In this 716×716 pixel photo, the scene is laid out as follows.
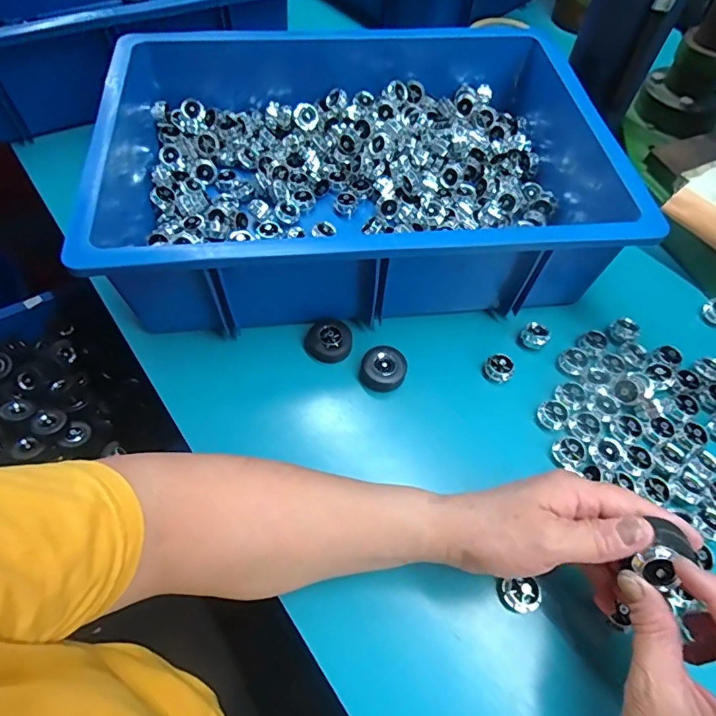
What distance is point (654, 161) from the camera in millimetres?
540

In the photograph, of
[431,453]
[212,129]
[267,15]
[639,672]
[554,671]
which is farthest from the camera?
[267,15]

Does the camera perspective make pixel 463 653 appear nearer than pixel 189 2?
Yes

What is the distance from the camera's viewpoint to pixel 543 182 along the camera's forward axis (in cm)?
54.3

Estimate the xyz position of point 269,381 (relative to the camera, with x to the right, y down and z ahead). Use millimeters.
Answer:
(-79, 21, 429)

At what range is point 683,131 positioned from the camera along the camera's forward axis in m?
0.570

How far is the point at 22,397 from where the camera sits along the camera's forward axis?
598 mm

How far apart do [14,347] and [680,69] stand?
0.903 m

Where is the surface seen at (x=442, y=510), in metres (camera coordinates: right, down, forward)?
(0.051, 0.092, 0.291)

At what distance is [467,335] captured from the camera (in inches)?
17.88

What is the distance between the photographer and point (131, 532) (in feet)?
0.897

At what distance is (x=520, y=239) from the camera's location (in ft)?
1.197

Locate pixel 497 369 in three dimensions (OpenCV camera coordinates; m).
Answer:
(0.121, 0.010, 0.419)

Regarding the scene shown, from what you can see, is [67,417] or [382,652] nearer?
[382,652]

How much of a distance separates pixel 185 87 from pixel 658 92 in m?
0.563

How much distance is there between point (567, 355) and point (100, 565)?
38.6cm

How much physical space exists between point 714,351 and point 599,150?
22.0 centimetres

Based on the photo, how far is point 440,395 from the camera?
0.422m

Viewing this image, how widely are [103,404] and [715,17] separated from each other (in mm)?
817

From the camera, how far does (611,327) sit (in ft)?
1.485

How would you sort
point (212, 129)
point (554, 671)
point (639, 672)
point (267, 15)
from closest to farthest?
point (639, 672), point (554, 671), point (212, 129), point (267, 15)

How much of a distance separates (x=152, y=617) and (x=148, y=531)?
245mm

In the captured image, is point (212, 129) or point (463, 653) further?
point (212, 129)
